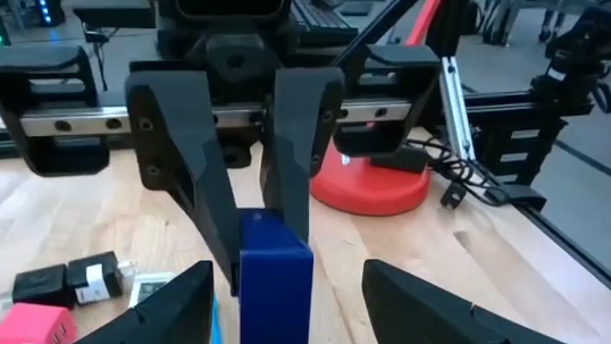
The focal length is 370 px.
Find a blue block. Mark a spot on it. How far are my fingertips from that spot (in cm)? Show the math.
Where the fingertips would meet: at (287, 272), depth ≈ 11.0 cm
Blue block: at (276, 256), depth ≈ 8.3 cm
Ahead = object depth − fingertip depth = 8.3 − 11.0 = -2.7 cm
Right of the fingertips ≈ -0.5 cm
Down from the fingertips ≈ -0.8 cm
Straight-line distance = √(ahead² + right² + down²) = √((-2.7)² + (-0.5)² + (-0.8)²) = 2.9 cm
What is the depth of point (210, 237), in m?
0.122
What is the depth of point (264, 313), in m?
0.084
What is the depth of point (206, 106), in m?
0.133
